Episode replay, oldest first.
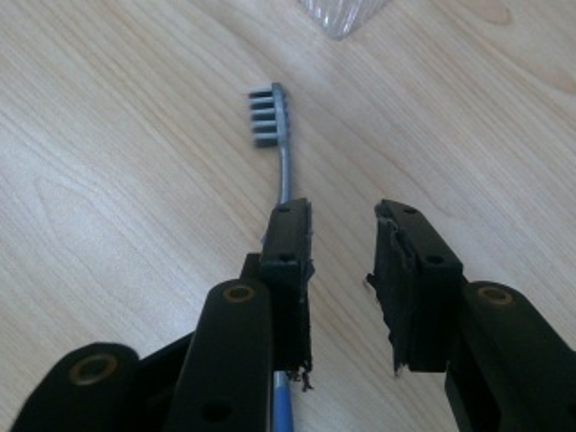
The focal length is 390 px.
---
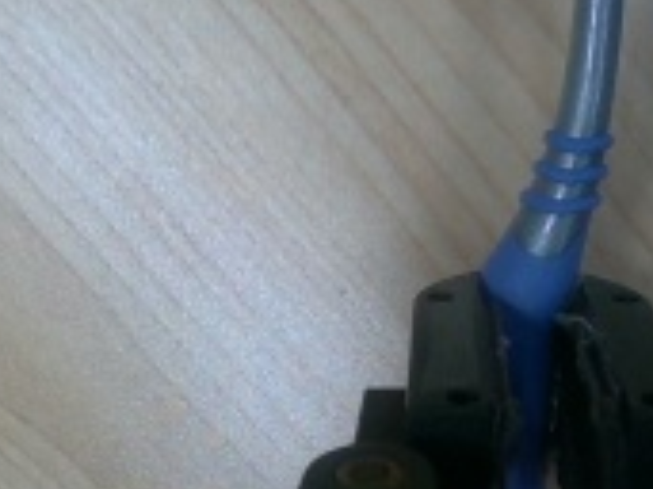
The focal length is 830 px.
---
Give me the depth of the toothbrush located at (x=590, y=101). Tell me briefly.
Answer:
Its depth is about 83 mm.
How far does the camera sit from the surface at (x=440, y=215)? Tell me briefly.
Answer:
The depth is 115 mm.
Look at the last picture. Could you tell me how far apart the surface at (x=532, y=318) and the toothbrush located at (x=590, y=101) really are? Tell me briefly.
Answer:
approx 24 mm
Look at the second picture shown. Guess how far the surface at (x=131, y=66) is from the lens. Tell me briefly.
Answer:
Maybe 120 mm.
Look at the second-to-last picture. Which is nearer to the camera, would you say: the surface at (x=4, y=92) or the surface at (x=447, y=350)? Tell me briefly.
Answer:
It's the surface at (x=447, y=350).
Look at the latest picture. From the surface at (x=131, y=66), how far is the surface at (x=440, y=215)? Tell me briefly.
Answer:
~47 mm
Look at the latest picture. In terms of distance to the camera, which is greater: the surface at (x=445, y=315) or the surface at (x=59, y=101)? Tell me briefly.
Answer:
It would be the surface at (x=59, y=101).
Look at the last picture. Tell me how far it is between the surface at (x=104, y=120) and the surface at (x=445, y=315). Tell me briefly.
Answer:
Roughly 59 mm.
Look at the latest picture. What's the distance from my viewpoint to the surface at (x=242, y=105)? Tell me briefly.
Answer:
118 mm from the camera.
